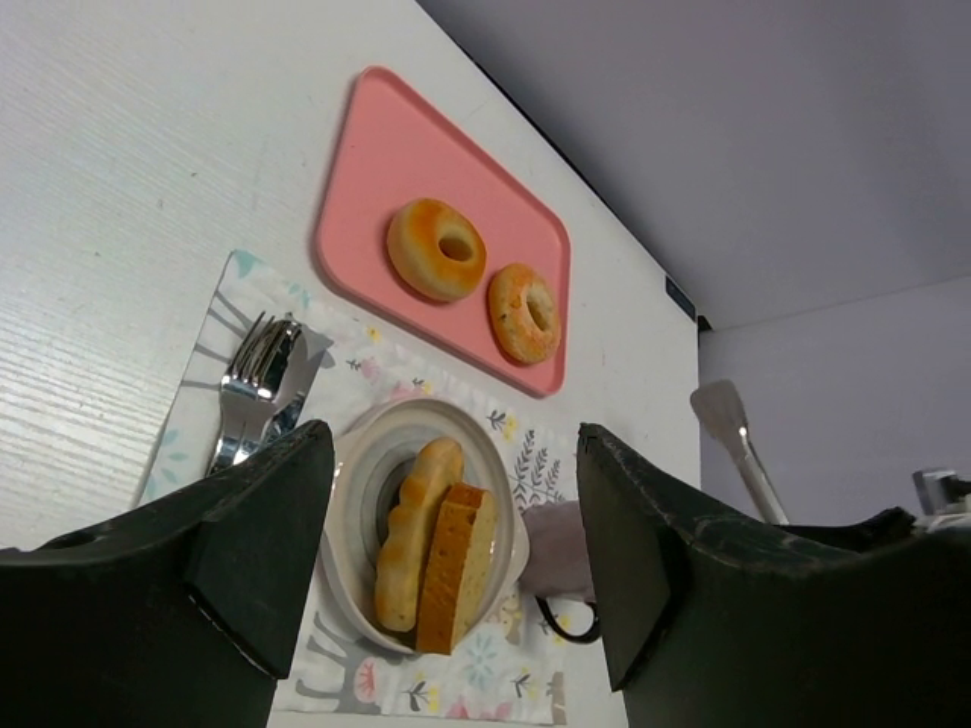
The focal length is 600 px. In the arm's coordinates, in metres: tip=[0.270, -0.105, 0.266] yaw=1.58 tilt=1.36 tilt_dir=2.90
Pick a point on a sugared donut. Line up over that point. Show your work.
Sugared donut: at (436, 249)
Spot straight below the gripper: (95, 513)
Error right in the picture ≈ 0.187 m
Error up in the picture ≈ 0.223 m
Picture right, in the arm's axes = (cos(yaw), sin(yaw)) = (cos(1.58), sin(1.58)) = (-0.009, 1.000)
Picture up, in the arm's axes = (-sin(yaw), cos(yaw)) = (-1.000, -0.009)
Move = error right * picture right + error up * picture up = 0.187 * (-0.009, 1.000) + 0.223 * (-1.000, -0.009) = (-0.225, 0.185) m
New position = tip + move = (0.270, -0.105) + (-0.225, 0.185) = (0.045, 0.080) m
Distance to move = sqrt((-0.225)^2 + 0.185^2) = 0.291 m
Lined up before moving (within 0.02 m)? 0.291 >= 0.02, so no
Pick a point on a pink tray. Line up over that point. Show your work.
Pink tray: at (402, 152)
Spot straight below the gripper: (95, 513)
Error right in the picture ≈ 0.174 m
Error up in the picture ≈ 0.330 m
Picture right, in the arm's axes = (cos(yaw), sin(yaw)) = (cos(1.58), sin(1.58)) = (-0.009, 1.000)
Picture up, in the arm's axes = (-sin(yaw), cos(yaw)) = (-1.000, -0.009)
Move = error right * picture right + error up * picture up = 0.174 * (-0.009, 1.000) + 0.330 * (-1.000, -0.009) = (-0.332, 0.171) m
New position = tip + move = (0.270, -0.105) + (-0.332, 0.171) = (-0.062, 0.066) m
Distance to move = sqrt((-0.332)^2 + 0.171^2) = 0.373 m
Lined up before moving (within 0.02 m)? 0.373 >= 0.02, so no
